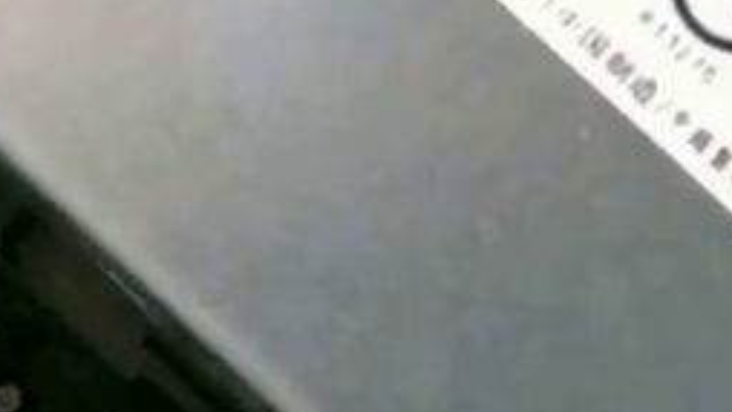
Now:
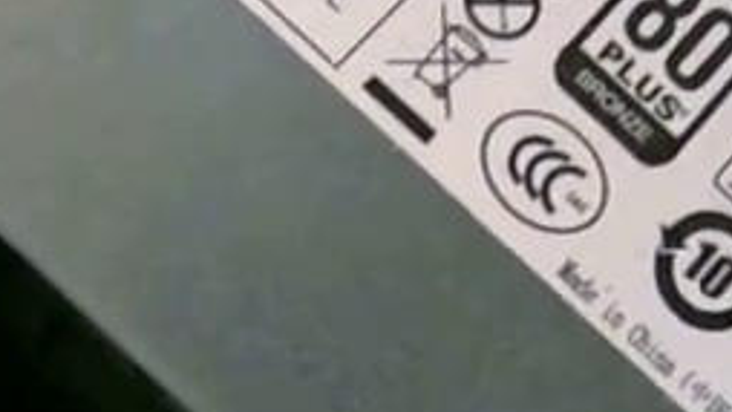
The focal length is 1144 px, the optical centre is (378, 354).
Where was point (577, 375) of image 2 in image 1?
out of view
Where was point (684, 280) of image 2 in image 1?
out of view
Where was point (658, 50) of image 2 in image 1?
out of view
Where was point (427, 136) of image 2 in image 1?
out of view
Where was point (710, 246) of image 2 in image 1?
out of view
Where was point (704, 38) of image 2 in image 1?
out of view
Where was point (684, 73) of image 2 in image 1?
out of view
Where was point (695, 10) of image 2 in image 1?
out of view
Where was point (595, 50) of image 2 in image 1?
out of view
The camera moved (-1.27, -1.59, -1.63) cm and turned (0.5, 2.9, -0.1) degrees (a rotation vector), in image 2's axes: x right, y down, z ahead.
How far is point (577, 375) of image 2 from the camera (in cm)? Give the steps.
Match in image 1: out of view, so can't triangulate
Depth by eye ≈ 6.4 cm
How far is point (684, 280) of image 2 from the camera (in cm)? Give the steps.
Match in image 1: out of view, so can't triangulate
Depth by eye ≈ 6.6 cm
